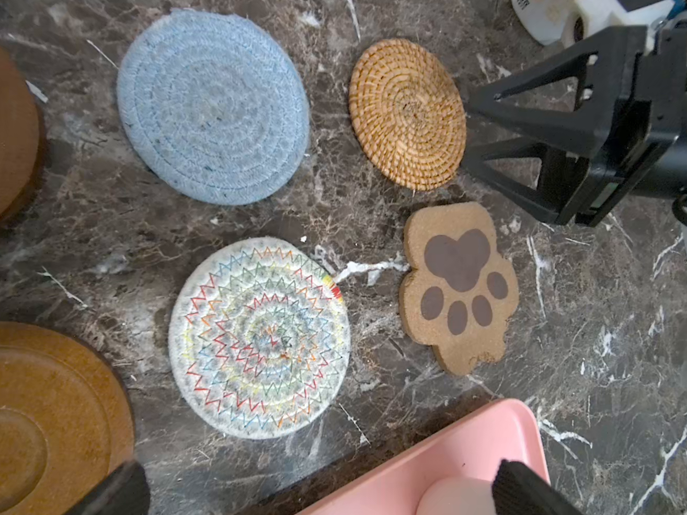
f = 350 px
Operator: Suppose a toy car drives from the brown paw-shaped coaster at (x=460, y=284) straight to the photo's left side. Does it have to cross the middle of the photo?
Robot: Yes.
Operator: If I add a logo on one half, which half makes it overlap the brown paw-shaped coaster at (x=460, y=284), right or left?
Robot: Right.
